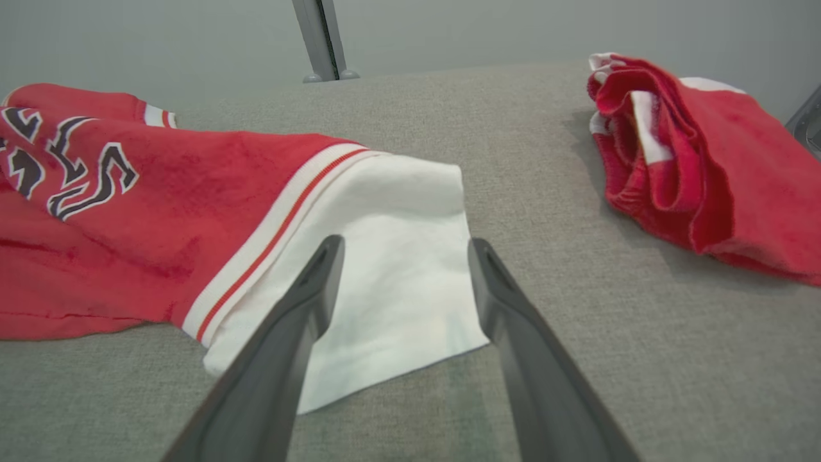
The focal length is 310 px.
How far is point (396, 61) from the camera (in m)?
0.570
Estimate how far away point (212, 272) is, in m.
0.143
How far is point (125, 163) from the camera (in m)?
0.156
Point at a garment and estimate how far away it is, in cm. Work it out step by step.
Position in the image: (167, 225)
Edge pixels: (212, 371), (262, 134)
Size in the image = sqrt((262 - 212)^2 + (371 - 134)^2) = 242 px
True size: about 10.9 cm
Distance = focal length * true size / size in the image = 310 * 10.9 / 242 = 14.0 cm
